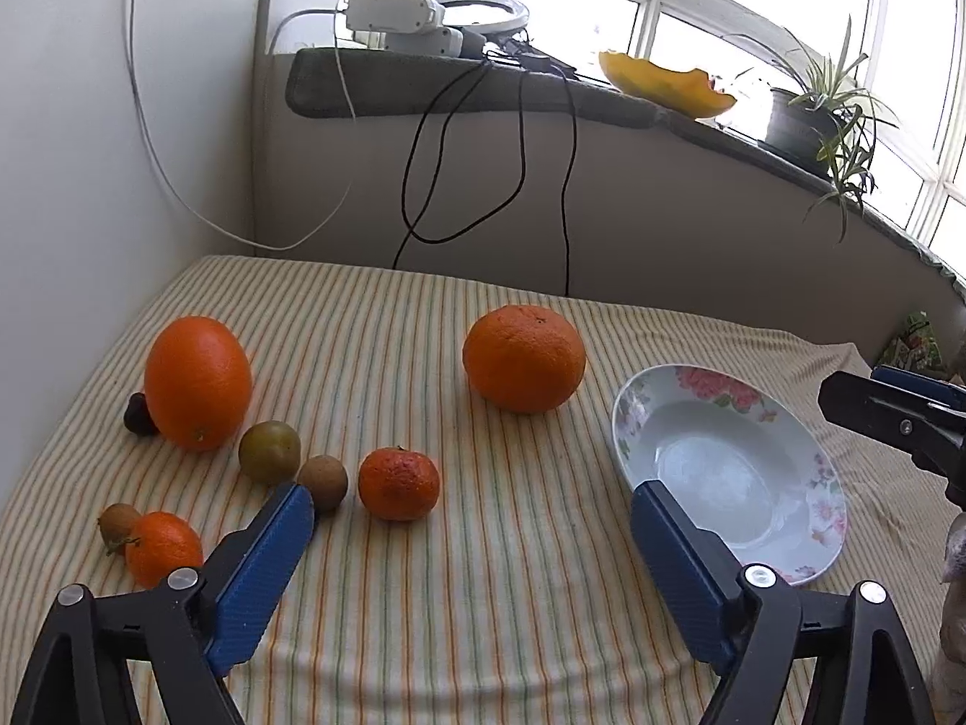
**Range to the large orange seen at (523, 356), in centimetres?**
24.6 cm.

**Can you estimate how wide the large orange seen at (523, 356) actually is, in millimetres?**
73 mm.

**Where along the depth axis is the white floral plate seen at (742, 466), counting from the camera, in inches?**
10.1 in.

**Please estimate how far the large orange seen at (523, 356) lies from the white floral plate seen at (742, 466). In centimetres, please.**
17.4 cm.

